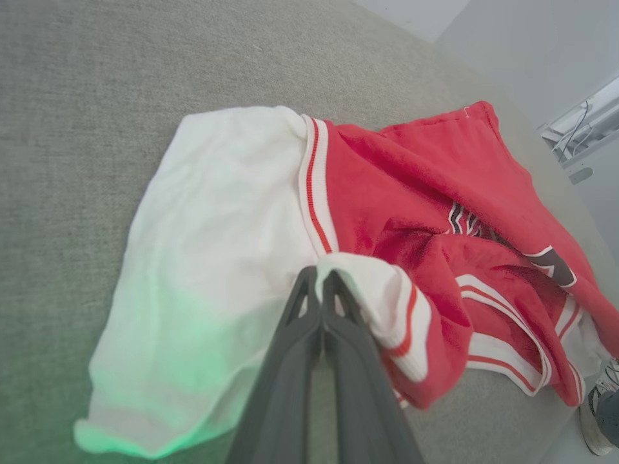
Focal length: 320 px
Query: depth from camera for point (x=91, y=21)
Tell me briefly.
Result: Along the camera's viewing axis, point (x=91, y=21) is 14.3 centimeters out.
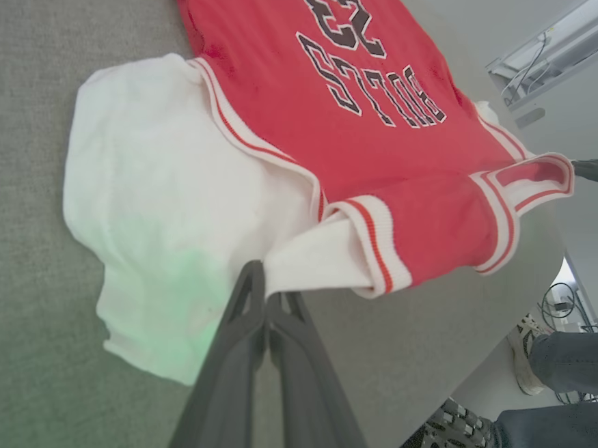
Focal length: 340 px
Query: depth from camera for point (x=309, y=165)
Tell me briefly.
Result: Along the camera's viewing axis, point (x=309, y=165) is 18.8 centimeters out.
